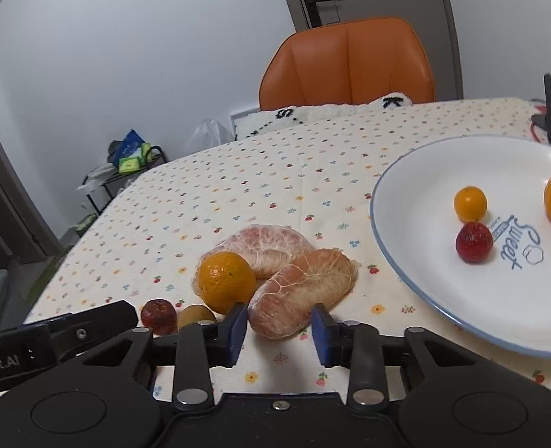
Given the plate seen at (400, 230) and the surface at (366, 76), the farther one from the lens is the surface at (366, 76).
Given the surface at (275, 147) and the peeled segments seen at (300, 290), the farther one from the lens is the surface at (275, 147).
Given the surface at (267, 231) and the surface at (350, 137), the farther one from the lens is the surface at (350, 137).
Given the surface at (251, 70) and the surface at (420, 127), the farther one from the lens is the surface at (251, 70).
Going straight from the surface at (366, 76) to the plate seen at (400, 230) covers 63.2 cm.
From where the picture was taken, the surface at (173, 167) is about 48.4 cm away.
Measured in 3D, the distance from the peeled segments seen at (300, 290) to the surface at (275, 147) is 28.1 cm.
